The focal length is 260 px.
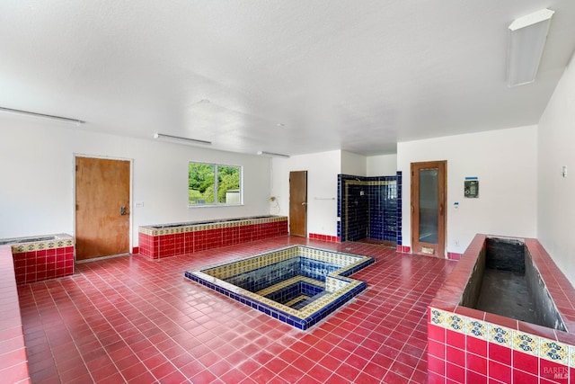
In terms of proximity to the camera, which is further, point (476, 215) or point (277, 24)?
point (476, 215)

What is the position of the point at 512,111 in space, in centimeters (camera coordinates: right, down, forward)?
(307, -110, 359)

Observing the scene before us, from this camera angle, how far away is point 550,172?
3.19 metres

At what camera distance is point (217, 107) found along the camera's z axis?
3.49 metres

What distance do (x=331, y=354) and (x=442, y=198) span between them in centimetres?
426

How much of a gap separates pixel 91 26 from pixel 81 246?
4.53 m

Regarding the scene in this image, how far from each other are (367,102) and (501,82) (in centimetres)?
132

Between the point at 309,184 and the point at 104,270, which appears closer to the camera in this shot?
the point at 104,270

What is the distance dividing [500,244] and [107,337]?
5187mm

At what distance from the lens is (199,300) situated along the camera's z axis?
3.12 m

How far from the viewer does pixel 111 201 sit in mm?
5266

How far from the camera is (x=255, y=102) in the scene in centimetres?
328

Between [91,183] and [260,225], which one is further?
[260,225]

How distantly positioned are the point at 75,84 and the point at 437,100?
4.07 m

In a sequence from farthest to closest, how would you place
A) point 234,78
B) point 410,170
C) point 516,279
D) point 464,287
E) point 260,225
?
point 260,225 > point 410,170 > point 516,279 > point 234,78 > point 464,287

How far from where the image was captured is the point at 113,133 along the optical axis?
514 cm

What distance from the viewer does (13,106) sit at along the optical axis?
3424mm

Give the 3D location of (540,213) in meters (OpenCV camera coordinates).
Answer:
(3.77, 0.32, 3.93)

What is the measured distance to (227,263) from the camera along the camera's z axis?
4.48 metres

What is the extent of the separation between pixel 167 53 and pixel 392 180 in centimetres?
667

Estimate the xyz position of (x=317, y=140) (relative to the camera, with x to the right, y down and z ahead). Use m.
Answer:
(0.66, -1.12, 5.74)

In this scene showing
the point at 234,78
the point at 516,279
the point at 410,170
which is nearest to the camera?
the point at 234,78

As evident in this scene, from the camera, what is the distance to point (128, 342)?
2.28 m
